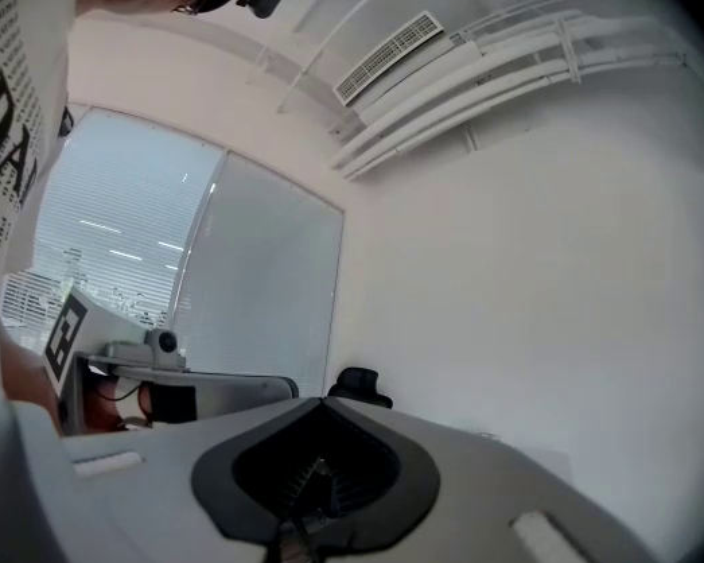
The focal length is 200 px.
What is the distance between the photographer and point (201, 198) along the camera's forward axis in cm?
105.4

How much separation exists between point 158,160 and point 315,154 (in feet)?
4.370

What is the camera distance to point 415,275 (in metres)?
1.586

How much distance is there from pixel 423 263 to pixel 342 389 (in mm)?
1155

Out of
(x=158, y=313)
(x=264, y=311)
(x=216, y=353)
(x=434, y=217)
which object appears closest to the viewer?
(x=158, y=313)

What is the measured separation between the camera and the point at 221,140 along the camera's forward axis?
45.98 inches

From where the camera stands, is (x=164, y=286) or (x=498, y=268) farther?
(x=498, y=268)

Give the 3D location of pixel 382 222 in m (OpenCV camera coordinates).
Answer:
(0.309, -0.575, 1.989)

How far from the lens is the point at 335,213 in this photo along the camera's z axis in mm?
1830

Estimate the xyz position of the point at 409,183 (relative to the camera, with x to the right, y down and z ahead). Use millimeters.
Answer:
(559, -920, 1842)

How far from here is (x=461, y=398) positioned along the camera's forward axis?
1.086 m

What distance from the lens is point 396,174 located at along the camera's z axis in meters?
2.003

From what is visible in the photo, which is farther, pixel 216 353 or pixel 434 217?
pixel 434 217

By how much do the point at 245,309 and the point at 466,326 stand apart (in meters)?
1.411

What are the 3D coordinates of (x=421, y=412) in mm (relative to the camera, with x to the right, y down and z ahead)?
(508, 887, 1223)

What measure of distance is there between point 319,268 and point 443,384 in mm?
1235

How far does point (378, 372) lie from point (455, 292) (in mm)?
854

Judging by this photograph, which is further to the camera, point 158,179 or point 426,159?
point 426,159

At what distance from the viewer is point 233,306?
3.684 ft

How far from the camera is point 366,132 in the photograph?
151.1 centimetres

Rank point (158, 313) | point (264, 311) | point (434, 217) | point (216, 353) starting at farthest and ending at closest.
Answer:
point (434, 217)
point (264, 311)
point (216, 353)
point (158, 313)

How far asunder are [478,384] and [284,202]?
1.812 meters

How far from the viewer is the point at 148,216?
0.821 meters
